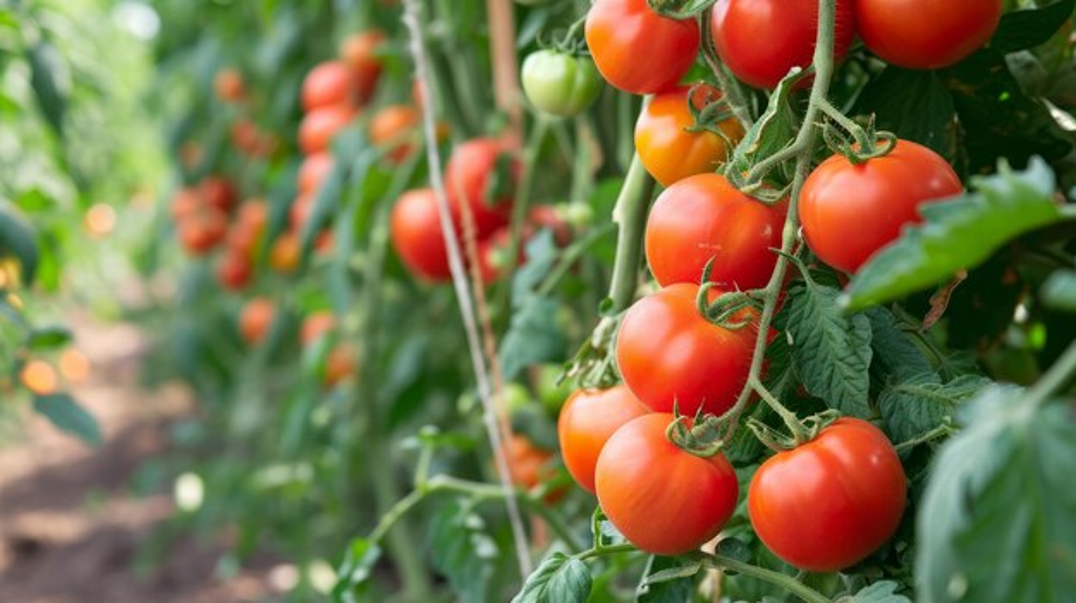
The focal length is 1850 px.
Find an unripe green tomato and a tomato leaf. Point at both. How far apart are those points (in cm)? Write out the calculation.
Unripe green tomato: at (561, 83), depth: about 106.1 cm
Tomato leaf: at (958, 234), depth: about 67.8 cm
Offset across the image: about 17.3 cm
Depth offset = 106.1 - 67.8 = 38.3 cm
Straight-line distance = sqrt(offset across the image^2 + depth offset^2) = sqrt(17.3^2 + 38.3^2) = 42.0 cm
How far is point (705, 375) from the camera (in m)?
0.834
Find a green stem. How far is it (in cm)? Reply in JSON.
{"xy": [629, 234], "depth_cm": 98.7}
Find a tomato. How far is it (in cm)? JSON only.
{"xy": [870, 201], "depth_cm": 79.1}
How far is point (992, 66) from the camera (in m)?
0.945
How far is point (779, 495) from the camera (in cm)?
80.9
